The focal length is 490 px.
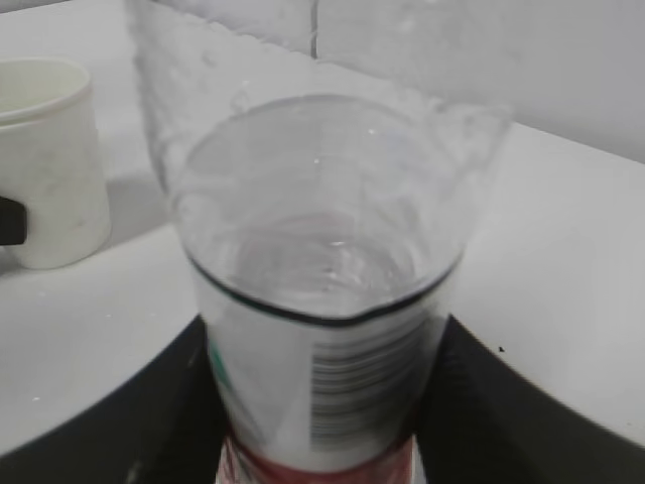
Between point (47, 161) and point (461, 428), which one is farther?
point (47, 161)

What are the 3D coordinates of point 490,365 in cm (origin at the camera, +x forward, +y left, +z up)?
(8.7, -2.9, -2.5)

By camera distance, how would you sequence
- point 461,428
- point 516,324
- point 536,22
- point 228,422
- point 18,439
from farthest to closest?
point 536,22
point 516,324
point 18,439
point 228,422
point 461,428

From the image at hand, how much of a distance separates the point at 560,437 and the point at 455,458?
22 millimetres

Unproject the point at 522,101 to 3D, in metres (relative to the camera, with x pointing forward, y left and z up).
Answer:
(0.429, -0.171, 0.106)

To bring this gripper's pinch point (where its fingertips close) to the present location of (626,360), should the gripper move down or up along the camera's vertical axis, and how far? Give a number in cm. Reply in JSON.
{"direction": "down", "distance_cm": 3.3}

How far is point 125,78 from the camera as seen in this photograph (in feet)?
1.66

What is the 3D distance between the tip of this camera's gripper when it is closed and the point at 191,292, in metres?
0.14

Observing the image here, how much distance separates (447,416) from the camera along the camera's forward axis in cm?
8.5

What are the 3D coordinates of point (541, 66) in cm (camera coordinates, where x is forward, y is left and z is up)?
(40.4, -17.6, 12.8)

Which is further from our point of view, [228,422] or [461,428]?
[228,422]

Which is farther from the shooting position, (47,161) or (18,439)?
(47,161)

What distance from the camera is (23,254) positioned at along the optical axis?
0.26m

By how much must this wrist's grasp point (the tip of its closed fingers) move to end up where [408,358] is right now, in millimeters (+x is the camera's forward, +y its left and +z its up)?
(-31, -16, 1)

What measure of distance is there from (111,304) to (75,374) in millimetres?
42

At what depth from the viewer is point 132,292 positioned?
25.0 centimetres

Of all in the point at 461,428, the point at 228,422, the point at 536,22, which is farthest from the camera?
the point at 536,22

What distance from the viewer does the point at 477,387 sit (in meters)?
0.08

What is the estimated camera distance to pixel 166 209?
30.7 centimetres

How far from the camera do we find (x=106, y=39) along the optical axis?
24.27 inches

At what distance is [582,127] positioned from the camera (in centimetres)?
40.4

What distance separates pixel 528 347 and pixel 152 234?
0.683 ft

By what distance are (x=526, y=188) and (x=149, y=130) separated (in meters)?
0.28

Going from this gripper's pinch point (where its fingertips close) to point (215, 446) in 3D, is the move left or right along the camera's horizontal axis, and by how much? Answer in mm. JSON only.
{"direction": "left", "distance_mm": 20}

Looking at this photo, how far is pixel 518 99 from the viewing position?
43.1cm

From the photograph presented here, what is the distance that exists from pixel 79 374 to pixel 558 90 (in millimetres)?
391

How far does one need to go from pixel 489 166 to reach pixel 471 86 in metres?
0.12
